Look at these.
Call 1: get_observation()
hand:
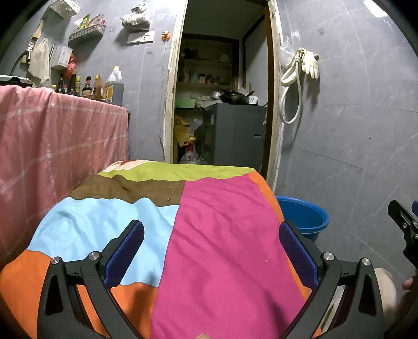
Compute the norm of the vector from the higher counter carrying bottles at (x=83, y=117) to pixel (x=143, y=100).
The actual distance between the higher counter carrying bottles at (x=83, y=117) and pixel (x=143, y=100) is close to 52.0 centimetres.
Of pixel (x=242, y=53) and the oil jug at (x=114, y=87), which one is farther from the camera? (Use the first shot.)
Ranking the oil jug at (x=114, y=87) and pixel (x=242, y=53) by depth, the farther comes out as pixel (x=242, y=53).
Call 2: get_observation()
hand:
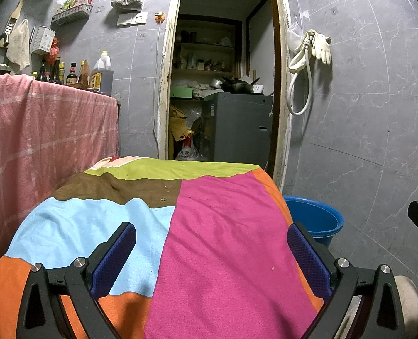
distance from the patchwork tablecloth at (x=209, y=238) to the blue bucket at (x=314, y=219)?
The distance separating the patchwork tablecloth at (x=209, y=238) and the blue bucket at (x=314, y=219) is roughly 46.2 centimetres.
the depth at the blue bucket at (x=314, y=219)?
The photo places the blue bucket at (x=314, y=219) at a depth of 50.0 centimetres.
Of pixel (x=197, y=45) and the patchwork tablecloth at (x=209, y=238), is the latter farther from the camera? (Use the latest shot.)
no
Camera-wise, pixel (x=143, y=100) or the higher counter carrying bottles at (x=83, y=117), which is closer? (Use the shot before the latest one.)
The nearer to the camera, of pixel (x=143, y=100) and the higher counter carrying bottles at (x=83, y=117), is the higher counter carrying bottles at (x=83, y=117).
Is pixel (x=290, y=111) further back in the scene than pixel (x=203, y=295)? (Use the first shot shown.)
yes
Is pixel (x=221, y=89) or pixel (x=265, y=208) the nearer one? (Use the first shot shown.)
Of pixel (x=221, y=89) and pixel (x=265, y=208), the one in front from the camera's view is pixel (x=265, y=208).
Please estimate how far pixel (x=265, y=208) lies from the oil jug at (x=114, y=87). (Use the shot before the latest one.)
The estimated distance from the oil jug at (x=114, y=87) to pixel (x=265, y=208) is 80.8 centimetres.
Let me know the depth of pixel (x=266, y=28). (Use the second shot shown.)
Looking through the camera, pixel (x=266, y=28) is about 130.5 centimetres away.
